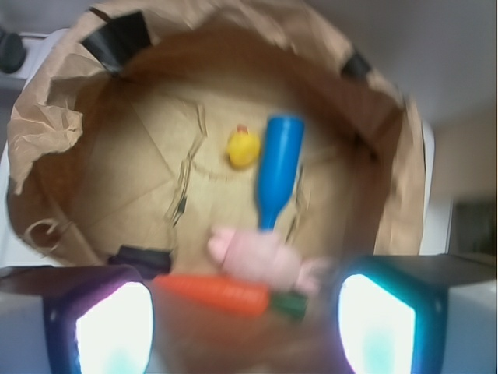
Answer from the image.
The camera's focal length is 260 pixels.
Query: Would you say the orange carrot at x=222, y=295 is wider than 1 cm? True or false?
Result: True
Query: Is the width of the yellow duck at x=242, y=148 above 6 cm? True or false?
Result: False
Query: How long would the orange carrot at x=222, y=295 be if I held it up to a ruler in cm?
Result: Roughly 9.2 cm.
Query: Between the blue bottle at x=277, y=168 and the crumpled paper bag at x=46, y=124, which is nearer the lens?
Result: The crumpled paper bag is closer to the camera.
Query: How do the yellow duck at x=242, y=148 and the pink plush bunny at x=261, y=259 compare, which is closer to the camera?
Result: The nearer one is the pink plush bunny.
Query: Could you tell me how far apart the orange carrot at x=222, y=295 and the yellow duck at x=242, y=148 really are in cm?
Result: 12.0 cm or so.
